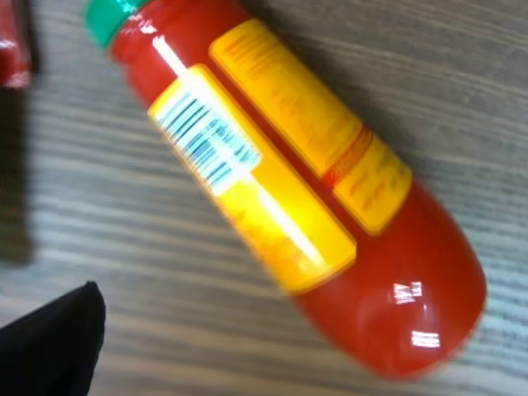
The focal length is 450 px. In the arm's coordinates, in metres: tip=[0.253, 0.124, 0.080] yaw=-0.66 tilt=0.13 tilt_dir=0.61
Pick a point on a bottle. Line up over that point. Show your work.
Bottle: at (360, 245)
Spot straight below the gripper: (316, 234)
Gap right in the picture ≈ 0.012 m
Gap up in the picture ≈ -0.003 m
Picture right, in the arm's axes = (cos(yaw), sin(yaw)) = (cos(-0.66), sin(-0.66)) = (0.790, -0.613)
Picture up, in the arm's axes = (-sin(yaw), cos(yaw)) = (0.613, 0.790)
Move = gap right × picture right + gap up × picture up = 0.012 × (0.790, -0.613) + (-0.003) × (0.613, 0.790) = (0.008, -0.010) m
Goal = tip + move = (0.253, 0.124) + (0.008, -0.010) = (0.261, 0.114) m
Length of the move = √(0.008² + (-0.010)²) = 0.013 m
Already lined up (within 0.02 m)? 0.013 < 0.02, so yes
